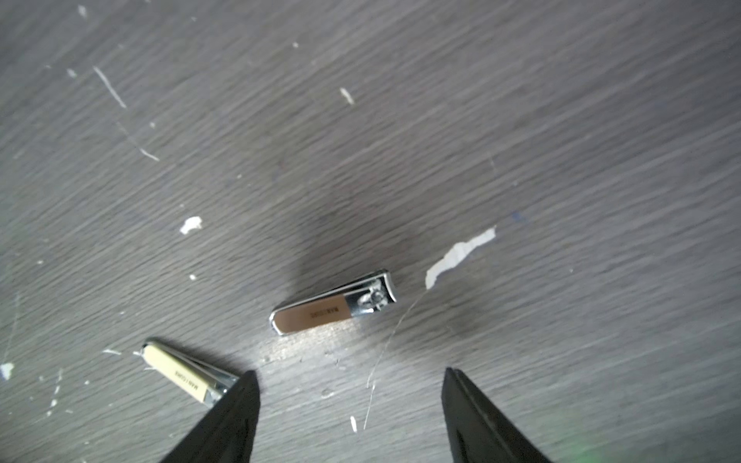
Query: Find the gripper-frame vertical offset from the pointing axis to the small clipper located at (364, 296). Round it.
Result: Up: 2 cm.
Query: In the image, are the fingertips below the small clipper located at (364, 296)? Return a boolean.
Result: True.
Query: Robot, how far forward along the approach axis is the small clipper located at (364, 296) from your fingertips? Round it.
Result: Roughly 2 cm.
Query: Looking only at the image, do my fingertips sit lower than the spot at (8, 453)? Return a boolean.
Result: False.
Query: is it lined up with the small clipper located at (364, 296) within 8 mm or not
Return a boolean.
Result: False
